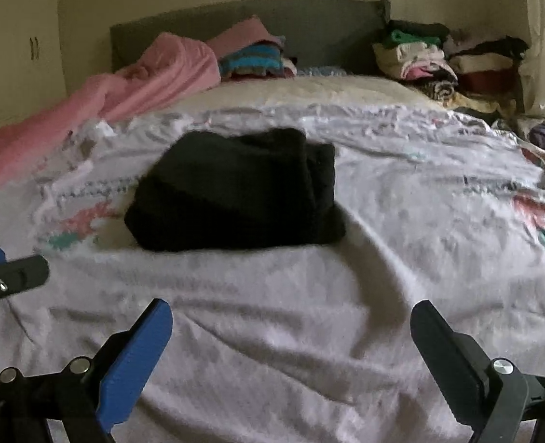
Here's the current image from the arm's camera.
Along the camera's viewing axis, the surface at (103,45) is 1.96 meters out.
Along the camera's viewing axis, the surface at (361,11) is 1.67 meters out.
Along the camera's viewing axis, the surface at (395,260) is 0.21 meters out.
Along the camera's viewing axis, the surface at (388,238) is 0.25 meters out.
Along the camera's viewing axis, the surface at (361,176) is 0.38 meters out.
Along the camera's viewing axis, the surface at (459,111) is 1.35 meters out.
